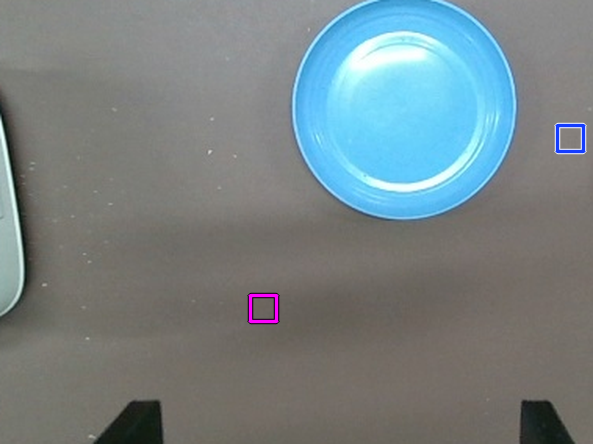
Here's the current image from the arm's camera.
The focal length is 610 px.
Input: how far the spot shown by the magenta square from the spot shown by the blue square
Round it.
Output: 0.34 m
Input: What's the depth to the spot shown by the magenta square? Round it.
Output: 0.60 m
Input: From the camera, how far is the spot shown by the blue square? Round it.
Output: 0.54 m
